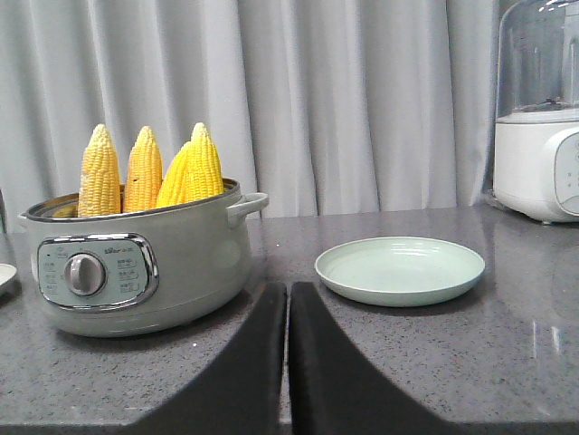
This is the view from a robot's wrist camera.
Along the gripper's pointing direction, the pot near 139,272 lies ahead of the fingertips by 27.2 centimetres.
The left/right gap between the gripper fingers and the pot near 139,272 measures 13.8 centimetres left.
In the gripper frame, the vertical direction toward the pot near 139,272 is down.
